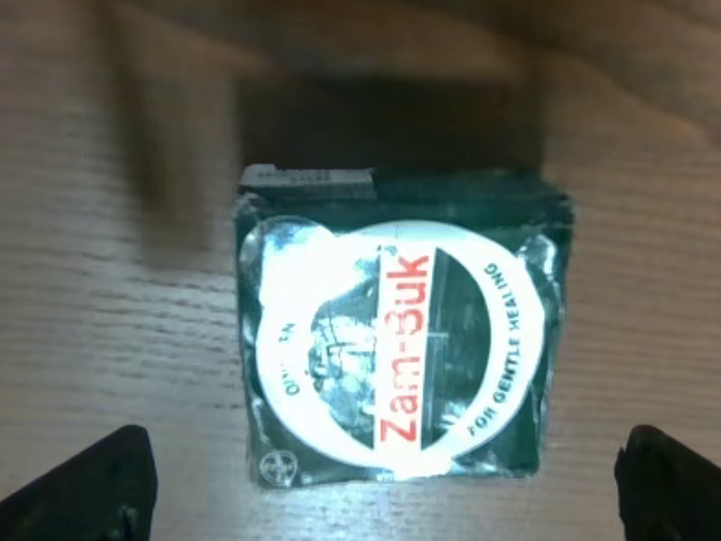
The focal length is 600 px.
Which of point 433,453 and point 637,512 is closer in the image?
point 637,512

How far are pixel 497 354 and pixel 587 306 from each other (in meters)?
0.039

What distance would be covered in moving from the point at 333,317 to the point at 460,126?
0.158 feet

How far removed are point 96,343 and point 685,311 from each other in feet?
0.460

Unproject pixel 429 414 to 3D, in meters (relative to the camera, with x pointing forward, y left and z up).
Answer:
(0.120, -0.014, -0.029)

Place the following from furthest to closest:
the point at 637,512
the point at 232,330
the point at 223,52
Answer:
the point at 232,330 → the point at 223,52 → the point at 637,512

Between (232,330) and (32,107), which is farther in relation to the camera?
(232,330)

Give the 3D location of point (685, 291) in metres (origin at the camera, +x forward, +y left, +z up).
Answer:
(0.144, -0.080, -0.005)

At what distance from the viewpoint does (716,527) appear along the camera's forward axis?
68 millimetres

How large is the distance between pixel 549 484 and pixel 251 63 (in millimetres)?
134

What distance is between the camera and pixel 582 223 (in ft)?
0.439

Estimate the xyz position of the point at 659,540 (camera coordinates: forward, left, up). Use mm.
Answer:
(82, -41, -37)

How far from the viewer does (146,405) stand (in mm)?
143

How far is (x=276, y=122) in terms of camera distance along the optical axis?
11.9 cm

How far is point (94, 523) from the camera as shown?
0.261 ft

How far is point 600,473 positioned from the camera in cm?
16.6

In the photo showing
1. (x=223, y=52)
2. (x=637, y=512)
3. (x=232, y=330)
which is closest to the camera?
(x=637, y=512)

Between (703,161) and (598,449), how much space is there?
0.265 ft

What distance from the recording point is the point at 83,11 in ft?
0.355

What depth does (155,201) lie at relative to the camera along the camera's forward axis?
0.124 metres

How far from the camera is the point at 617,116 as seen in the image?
125mm

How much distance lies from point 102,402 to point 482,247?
0.315 feet

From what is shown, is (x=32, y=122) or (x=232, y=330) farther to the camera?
(x=232, y=330)
